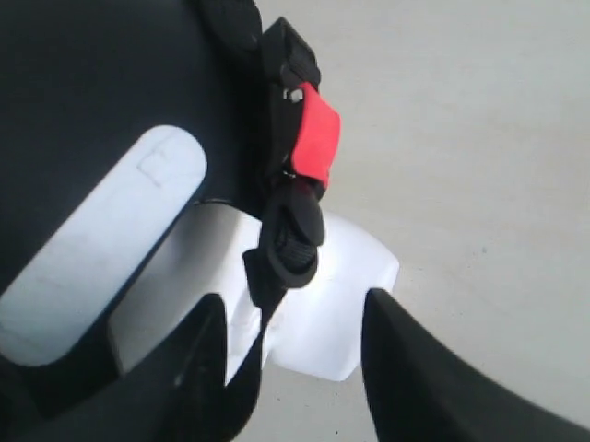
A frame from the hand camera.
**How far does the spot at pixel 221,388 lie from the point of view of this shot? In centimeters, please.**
Seen from the camera, the spot at pixel 221,388 lies at a depth of 10.9 cm.

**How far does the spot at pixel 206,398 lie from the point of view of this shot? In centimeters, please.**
Seen from the camera, the spot at pixel 206,398 lies at a depth of 9.4 cm.

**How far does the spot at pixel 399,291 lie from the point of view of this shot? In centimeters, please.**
Seen from the camera, the spot at pixel 399,291 lies at a depth of 42.4 cm.

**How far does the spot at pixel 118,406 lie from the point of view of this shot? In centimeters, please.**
Seen from the camera, the spot at pixel 118,406 lies at a depth of 6.9 cm.

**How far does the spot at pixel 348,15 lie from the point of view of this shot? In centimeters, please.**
Seen from the camera, the spot at pixel 348,15 lies at a depth of 51.9 cm.

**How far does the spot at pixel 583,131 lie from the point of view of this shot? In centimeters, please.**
Seen from the camera, the spot at pixel 583,131 lies at a depth of 39.2 cm.

